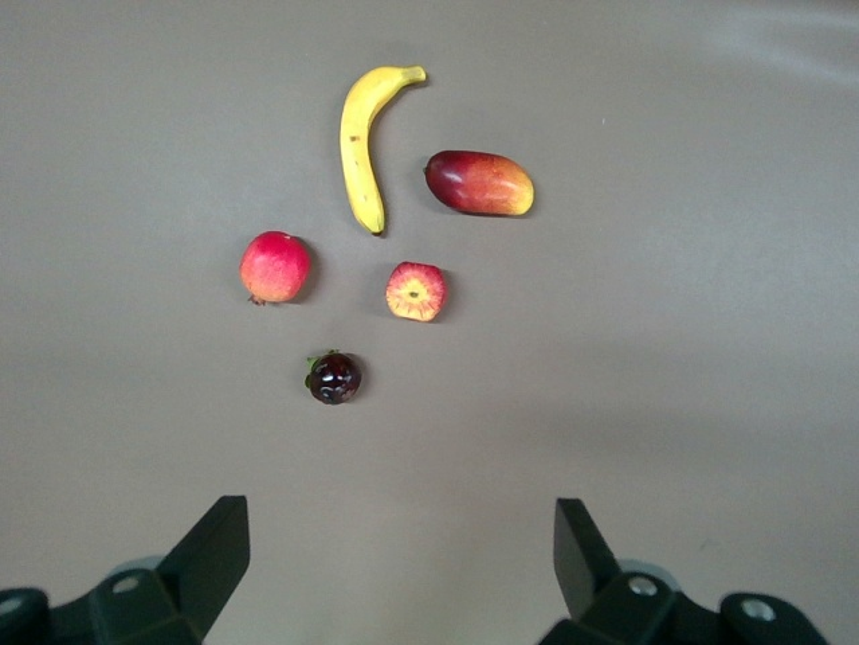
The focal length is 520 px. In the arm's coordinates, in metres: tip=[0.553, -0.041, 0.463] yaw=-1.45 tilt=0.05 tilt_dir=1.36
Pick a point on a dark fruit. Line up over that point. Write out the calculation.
Dark fruit: at (332, 382)
Going straight down, the gripper lands at: (444, 351)
Gap right in the image ≈ -0.127 m
Gap up in the image ≈ -0.028 m
Image right, in the arm's axes = (cos(yaw), sin(yaw)) = (cos(-1.45), sin(-1.45)) = (0.121, -0.993)
Image up, in the arm's axes = (-sin(yaw), cos(yaw)) = (0.993, 0.121)
Move = gap right * image right + gap up * image up = -0.127 * (0.121, -0.993) + (-0.028) * (0.993, 0.121) = (-0.043, 0.123) m
Target = tip + move = (0.553, -0.041) + (-0.043, 0.123) = (0.510, 0.082) m
Length of the move = sqrt((-0.043)^2 + 0.123^2) = 0.130 m
Lined up already (within 0.02 m)? 0.130 >= 0.02, so no
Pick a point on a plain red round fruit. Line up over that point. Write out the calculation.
Plain red round fruit: at (275, 261)
Going straight down, the gripper lands at: (444, 351)
Gap right in the image ≈ -0.178 m
Gap up in the image ≈ 0.109 m
Image right, in the arm's axes = (cos(yaw), sin(yaw)) = (cos(-1.45), sin(-1.45)) = (0.121, -0.993)
Image up, in the arm's axes = (-sin(yaw), cos(yaw)) = (0.993, 0.121)
Move = gap right * image right + gap up * image up = -0.178 * (0.121, -0.993) + 0.109 * (0.993, 0.121) = (0.087, 0.190) m
Target = tip + move = (0.553, -0.041) + (0.087, 0.190) = (0.640, 0.149) m
Length of the move = sqrt(0.087^2 + 0.190^2) = 0.209 m
Lined up already (within 0.02 m)? 0.209 >= 0.02, so no
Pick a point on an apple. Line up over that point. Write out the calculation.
Apple: at (416, 292)
Going straight down, the gripper lands at: (444, 351)
Gap right in the image ≈ -0.026 m
Gap up in the image ≈ 0.073 m
Image right, in the arm's axes = (cos(yaw), sin(yaw)) = (cos(-1.45), sin(-1.45)) = (0.121, -0.993)
Image up, in the arm's axes = (-sin(yaw), cos(yaw)) = (0.993, 0.121)
Move = gap right * image right + gap up * image up = -0.026 * (0.121, -0.993) + 0.073 * (0.993, 0.121) = (0.069, 0.035) m
Target = tip + move = (0.553, -0.041) + (0.069, 0.035) = (0.622, -0.006) m
Length of the move = sqrt(0.069^2 + 0.035^2) = 0.077 m
Lined up already (within 0.02 m)? 0.077 >= 0.02, so no
